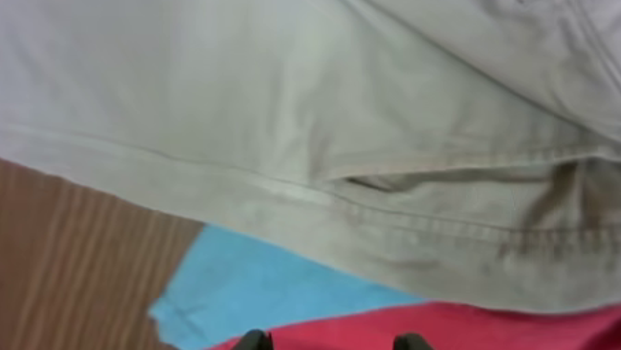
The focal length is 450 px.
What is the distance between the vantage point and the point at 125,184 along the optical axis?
0.27 metres

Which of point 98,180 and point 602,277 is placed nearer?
point 602,277

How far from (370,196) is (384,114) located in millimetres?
45

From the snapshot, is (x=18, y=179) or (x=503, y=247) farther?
(x=18, y=179)

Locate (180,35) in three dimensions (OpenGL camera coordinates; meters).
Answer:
(-0.073, 0.078, -0.255)

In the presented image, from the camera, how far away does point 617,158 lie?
200 millimetres

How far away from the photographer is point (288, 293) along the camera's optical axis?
254 mm

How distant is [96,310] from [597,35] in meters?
0.31

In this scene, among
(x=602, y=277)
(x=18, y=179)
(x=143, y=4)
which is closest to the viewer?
(x=602, y=277)

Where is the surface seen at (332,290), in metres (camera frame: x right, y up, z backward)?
(0.013, -0.065, -0.249)

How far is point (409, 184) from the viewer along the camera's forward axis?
0.23 meters

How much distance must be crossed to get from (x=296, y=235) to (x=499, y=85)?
131 mm

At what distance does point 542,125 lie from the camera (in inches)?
8.68

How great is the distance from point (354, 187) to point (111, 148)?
0.14m

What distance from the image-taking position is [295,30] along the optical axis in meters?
0.24

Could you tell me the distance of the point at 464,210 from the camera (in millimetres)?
220

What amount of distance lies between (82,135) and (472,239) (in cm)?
22.7

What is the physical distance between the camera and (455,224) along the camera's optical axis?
0.716ft

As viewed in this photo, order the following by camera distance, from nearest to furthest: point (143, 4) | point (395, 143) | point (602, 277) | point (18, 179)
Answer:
point (602, 277) < point (395, 143) < point (143, 4) < point (18, 179)

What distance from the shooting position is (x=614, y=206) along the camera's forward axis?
199 millimetres

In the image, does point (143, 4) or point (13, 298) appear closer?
point (143, 4)

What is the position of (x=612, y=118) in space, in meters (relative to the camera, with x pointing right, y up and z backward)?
(0.141, 0.026, -0.201)

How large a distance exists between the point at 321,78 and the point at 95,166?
14.4cm
